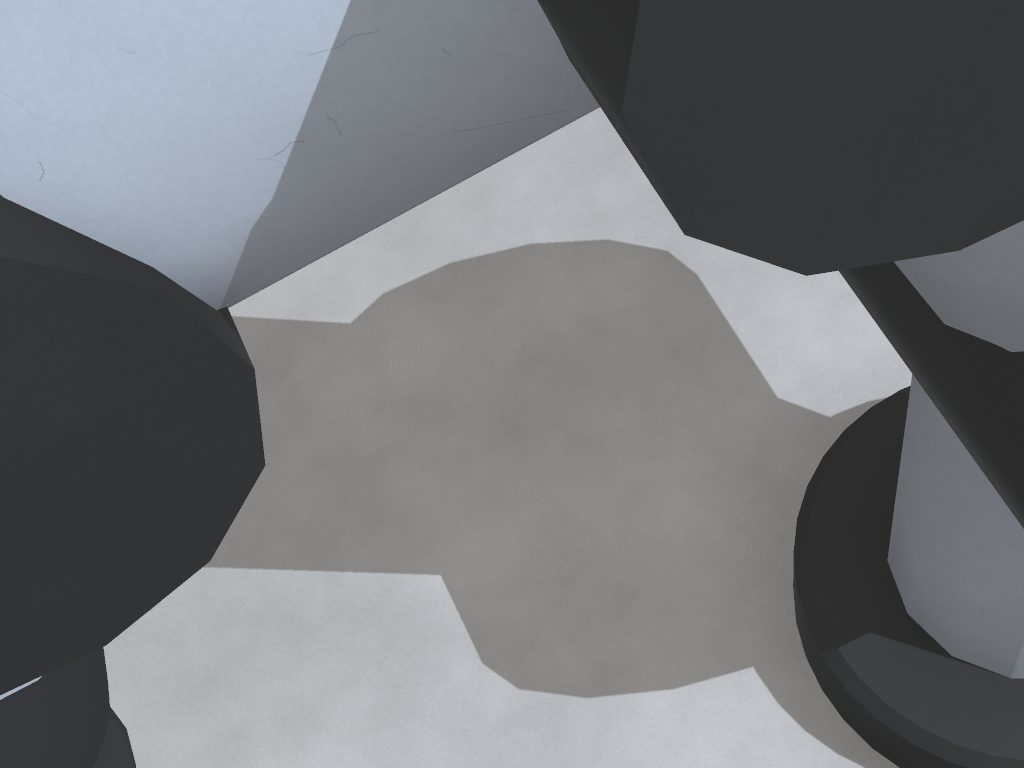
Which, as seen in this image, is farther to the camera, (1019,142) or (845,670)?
(845,670)

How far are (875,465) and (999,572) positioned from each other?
93 millimetres

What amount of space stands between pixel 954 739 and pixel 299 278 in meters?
0.29

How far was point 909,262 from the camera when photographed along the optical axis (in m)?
0.27

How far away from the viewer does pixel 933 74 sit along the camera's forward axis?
0.15 meters

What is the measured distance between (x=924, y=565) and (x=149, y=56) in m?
0.31

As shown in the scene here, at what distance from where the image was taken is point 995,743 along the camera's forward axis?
0.43m

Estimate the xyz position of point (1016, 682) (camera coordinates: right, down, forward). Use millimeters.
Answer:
(140, 83, 439)

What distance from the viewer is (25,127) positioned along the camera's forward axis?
0.17 metres

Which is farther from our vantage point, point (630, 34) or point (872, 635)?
point (872, 635)

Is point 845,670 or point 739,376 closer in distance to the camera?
point 845,670

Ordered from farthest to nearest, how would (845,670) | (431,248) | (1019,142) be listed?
(431,248) > (845,670) > (1019,142)

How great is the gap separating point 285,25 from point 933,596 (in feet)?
1.04

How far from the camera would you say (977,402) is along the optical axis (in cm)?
30.1

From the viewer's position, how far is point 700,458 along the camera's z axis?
0.53 m

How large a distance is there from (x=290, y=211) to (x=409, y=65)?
0.03 m

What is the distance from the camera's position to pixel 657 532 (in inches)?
20.30

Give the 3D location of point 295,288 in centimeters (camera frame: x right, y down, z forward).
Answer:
(-8.0, -3.5, 58.6)

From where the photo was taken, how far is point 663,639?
497 mm

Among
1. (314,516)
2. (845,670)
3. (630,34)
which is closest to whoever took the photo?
(630,34)

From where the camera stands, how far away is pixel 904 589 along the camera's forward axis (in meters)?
0.45

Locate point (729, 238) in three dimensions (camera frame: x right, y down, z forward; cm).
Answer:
(2.2, -1.4, 15.8)

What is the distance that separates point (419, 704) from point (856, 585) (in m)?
0.14
